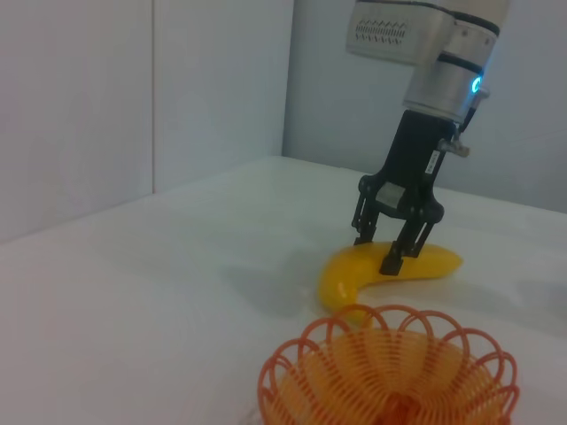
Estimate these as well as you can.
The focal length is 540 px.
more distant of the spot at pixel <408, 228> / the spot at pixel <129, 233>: The spot at pixel <129, 233>.
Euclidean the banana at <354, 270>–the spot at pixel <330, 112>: 542 mm.
